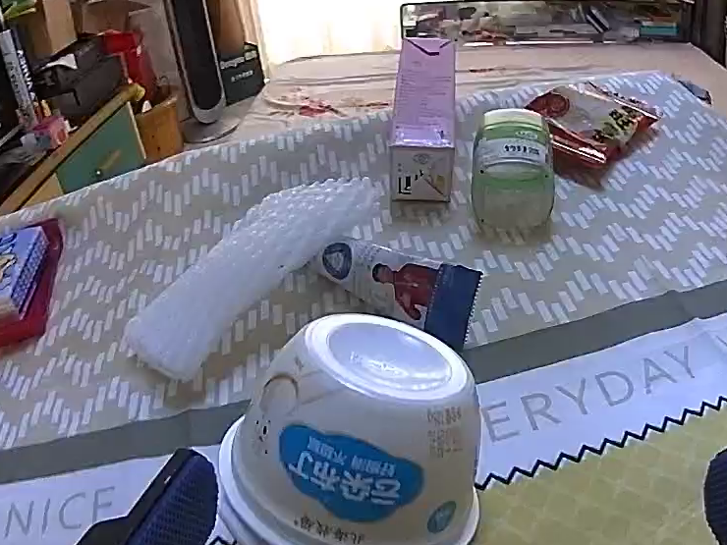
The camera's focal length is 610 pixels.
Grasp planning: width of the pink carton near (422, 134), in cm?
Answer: Close to 3.8 centimetres.
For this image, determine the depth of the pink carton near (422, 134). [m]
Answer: It's roughly 0.352 metres from the lens.
